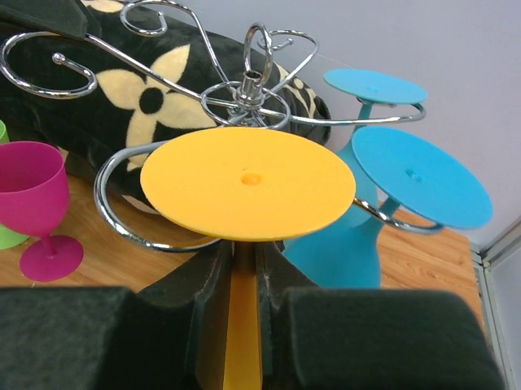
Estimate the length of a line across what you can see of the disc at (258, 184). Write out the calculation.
Physical span ≈ 7.3 cm
Edge pixels: (140, 179), (354, 189)
Span in the image = √((354 - 140)² + (189 - 179)²) = 214 px
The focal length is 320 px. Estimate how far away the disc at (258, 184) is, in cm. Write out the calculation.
Distance = focal length · physical span / span in the image = 320 · 7.3 / 214 = 10.9 cm
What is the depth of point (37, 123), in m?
0.446
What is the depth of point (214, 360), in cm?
8.6
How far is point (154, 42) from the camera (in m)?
0.423
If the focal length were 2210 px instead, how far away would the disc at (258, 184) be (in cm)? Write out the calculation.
Distance = focal length · physical span / span in the image = 2210 · 7.3 / 214 = 75.4 cm
